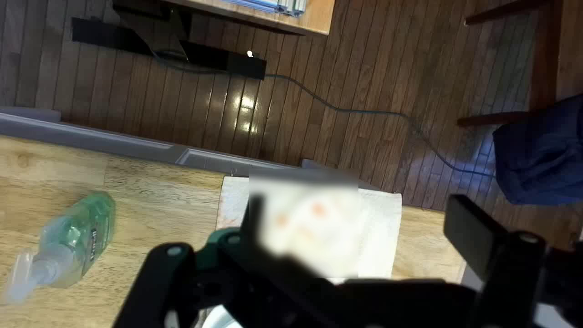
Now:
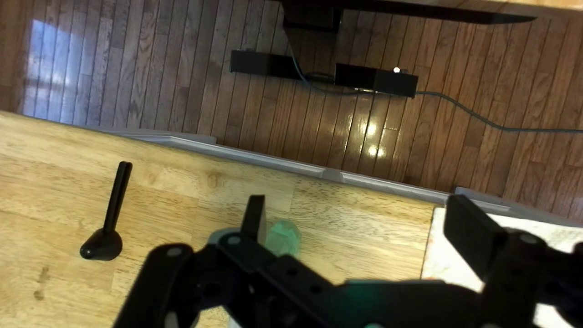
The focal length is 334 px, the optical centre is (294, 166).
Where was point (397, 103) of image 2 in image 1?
[252, 83]
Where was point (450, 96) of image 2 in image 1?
[296, 80]
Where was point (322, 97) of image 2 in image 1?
[179, 74]
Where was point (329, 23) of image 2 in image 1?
[160, 12]
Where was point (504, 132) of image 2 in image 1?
[339, 113]
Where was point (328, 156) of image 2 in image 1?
[188, 133]
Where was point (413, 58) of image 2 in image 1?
[265, 43]
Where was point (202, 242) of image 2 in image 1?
[18, 217]
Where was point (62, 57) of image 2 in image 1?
out of view
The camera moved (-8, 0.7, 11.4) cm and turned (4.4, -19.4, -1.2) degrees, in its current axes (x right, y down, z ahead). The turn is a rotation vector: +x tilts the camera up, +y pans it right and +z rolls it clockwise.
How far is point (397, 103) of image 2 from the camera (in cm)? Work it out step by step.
Match in image 1: (252, 83)
Lens distortion: small
With the camera's turn undone = (252, 83) rotated by (-4.4, 19.4, 1.2) degrees = (368, 109)
Shift in x = 368 − 397 = -29 px
Pixels from centre = 368 − 294 = 74 px
Depth = (focal length × move right − pixels from centre × move ahead) ÷ shift = (334 × (-8) − 74 × 11.4) ÷ (-29) = (-2672 − 843.6) ÷ (-29) = -3515.6 ÷ (-29) = 121.2 cm
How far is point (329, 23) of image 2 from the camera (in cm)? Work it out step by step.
Match in image 1: (160, 12)
Lens distortion: small
With the camera's turn undone = (160, 12) rotated by (-4.4, 19.4, 1.2) degrees = (284, 50)
Shift in x = 284 − 329 = -45 px
Pixels from centre = 284 − 294 = -10 px
Depth = (focal length × move right − pixels from centre × move ahead) ÷ shift = (334 × (-8) − (-10) × 11.4) ÷ (-45) = (-2672 − (-114)) ÷ (-45) = -2558 ÷ (-45) = 56.8 cm
